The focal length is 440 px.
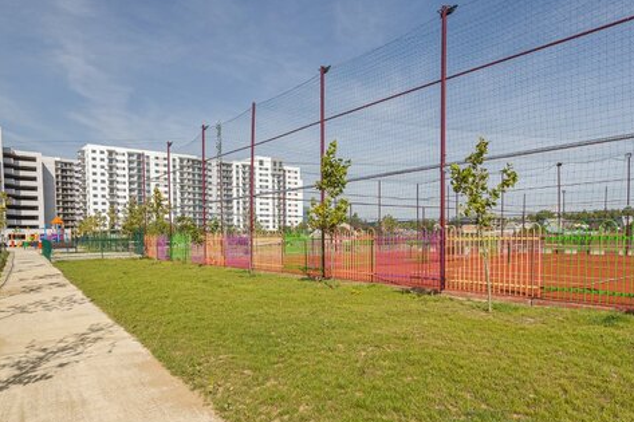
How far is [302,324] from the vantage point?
24.7ft

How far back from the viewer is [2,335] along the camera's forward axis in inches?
342

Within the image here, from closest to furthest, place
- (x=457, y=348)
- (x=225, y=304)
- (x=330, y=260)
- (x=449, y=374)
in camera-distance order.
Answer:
1. (x=449, y=374)
2. (x=457, y=348)
3. (x=225, y=304)
4. (x=330, y=260)

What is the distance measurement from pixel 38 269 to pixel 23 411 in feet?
68.9

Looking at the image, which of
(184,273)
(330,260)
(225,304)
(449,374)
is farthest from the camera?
(184,273)

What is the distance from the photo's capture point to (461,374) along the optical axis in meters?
4.69

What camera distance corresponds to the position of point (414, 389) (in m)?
4.42

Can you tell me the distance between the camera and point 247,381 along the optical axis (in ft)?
16.9

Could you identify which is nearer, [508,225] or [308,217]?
[308,217]

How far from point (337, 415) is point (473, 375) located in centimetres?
160

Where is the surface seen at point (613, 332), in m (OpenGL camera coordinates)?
(4.11, -1.69, -5.64)

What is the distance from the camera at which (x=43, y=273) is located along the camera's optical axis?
21.0 m

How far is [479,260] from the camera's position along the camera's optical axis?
1059 centimetres

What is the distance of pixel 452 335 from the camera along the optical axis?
20.7 ft

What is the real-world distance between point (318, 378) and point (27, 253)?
48381mm

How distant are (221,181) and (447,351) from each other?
17.5 metres

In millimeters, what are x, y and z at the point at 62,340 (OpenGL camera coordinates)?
(-3954, -2041, -7993)

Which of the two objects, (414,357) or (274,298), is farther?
(274,298)

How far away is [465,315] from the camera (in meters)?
7.68

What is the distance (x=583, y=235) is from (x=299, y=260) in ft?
45.7

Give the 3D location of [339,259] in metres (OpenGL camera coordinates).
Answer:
(0.88, -1.53, -14.45)

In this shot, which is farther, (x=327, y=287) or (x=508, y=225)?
(x=508, y=225)

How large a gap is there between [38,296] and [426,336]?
459 inches
